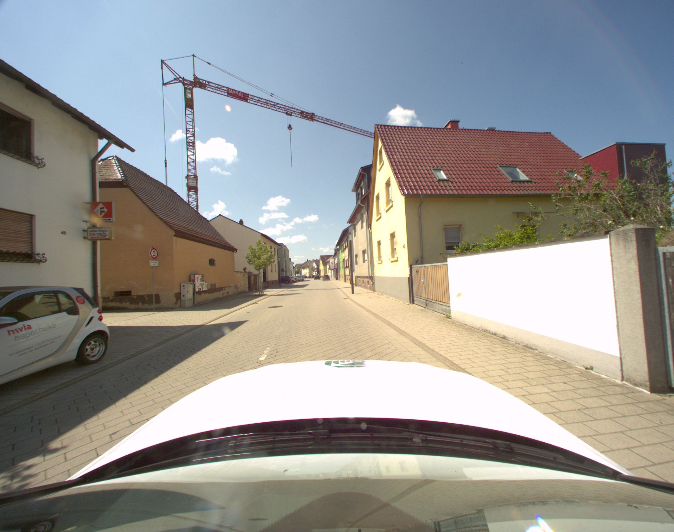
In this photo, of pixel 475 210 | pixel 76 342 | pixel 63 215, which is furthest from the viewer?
pixel 475 210

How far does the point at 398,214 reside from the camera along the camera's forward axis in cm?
1237

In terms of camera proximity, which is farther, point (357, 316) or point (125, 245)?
point (125, 245)

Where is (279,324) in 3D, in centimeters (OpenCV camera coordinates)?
(-192, 185, 786)

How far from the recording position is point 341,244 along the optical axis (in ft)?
150

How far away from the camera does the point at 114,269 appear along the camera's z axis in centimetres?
1351

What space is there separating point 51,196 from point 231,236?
26332mm

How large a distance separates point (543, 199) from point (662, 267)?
39.5ft

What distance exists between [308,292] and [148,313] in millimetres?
12201

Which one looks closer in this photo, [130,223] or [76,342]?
[76,342]

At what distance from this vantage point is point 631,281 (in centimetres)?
293

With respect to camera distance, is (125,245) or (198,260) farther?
(198,260)

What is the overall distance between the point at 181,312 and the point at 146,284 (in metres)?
3.28

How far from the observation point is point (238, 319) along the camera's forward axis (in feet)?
31.3

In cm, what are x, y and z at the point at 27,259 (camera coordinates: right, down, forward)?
(-868, -15, 696)

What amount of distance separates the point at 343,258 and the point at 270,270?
1199cm

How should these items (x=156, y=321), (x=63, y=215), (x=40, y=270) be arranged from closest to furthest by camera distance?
(x=40, y=270), (x=63, y=215), (x=156, y=321)

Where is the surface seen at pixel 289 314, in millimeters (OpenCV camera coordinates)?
(-2028, 1913, 9715)

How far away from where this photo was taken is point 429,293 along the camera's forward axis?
9162 mm

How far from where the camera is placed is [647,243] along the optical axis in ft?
9.62

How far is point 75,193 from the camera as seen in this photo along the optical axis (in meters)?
8.40

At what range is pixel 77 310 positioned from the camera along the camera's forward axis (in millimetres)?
4717

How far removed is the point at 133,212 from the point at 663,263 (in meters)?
18.7
